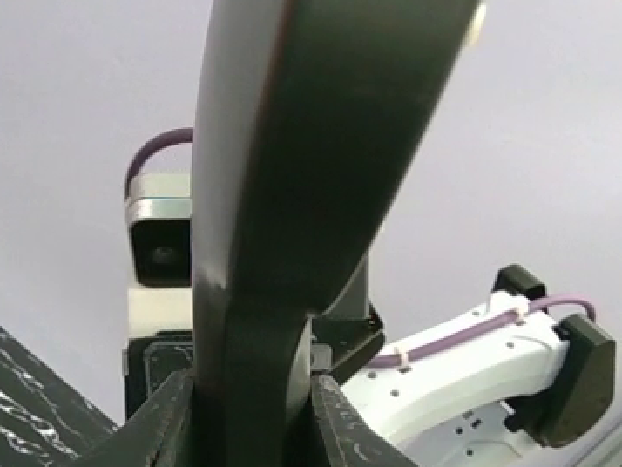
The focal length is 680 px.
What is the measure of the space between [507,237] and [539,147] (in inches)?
4.51

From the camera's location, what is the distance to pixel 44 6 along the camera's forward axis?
83.2cm

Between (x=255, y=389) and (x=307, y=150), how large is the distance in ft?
0.15

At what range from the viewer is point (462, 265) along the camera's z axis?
871mm

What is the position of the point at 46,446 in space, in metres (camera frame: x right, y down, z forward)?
(-0.269, 0.217, 0.655)

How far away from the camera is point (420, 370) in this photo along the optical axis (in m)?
0.43

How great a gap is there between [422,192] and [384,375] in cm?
47.2

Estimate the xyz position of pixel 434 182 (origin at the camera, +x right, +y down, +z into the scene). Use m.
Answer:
(0.151, -0.061, 0.863)

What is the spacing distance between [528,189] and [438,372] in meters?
0.49

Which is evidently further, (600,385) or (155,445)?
(600,385)

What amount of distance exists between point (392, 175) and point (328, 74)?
17mm

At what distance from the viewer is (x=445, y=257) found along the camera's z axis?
87.0 cm

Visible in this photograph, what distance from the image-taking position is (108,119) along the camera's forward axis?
83.7 cm

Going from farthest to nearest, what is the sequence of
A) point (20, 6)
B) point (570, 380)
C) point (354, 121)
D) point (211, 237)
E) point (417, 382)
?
point (20, 6)
point (570, 380)
point (417, 382)
point (211, 237)
point (354, 121)

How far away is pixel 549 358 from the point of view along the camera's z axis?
0.46 meters

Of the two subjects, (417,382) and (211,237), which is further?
(417,382)

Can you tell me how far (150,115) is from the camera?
0.83 m

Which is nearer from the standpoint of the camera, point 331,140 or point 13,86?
point 331,140

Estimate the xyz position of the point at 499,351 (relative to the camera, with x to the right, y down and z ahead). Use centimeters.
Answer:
(12.3, 7.8, 44.9)

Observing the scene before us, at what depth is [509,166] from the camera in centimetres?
86.2

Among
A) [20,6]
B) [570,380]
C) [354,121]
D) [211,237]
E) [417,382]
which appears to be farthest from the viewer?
[20,6]

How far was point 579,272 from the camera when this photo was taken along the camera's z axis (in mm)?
872
